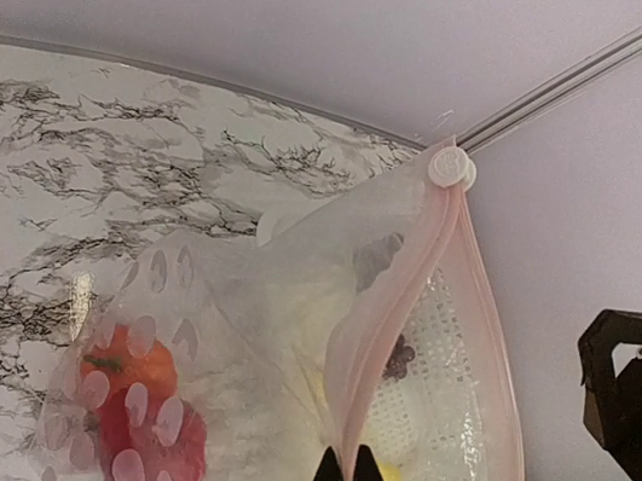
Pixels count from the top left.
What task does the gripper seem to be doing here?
Handling a bag of produce
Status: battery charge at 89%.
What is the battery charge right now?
89%
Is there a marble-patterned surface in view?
Yes, there is a white surface with dark marble-like veins.
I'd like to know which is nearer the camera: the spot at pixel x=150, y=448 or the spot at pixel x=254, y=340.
spot at pixel x=150, y=448
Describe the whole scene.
Clear plastic bags with a pinkish edge sit on a white marble-patterned surface beside a pale wall. Red and orange items, dark round items and something yellow show in or through the plastic. The dark tips of a gripper are at the bottom edge, and a dark object is at the right.
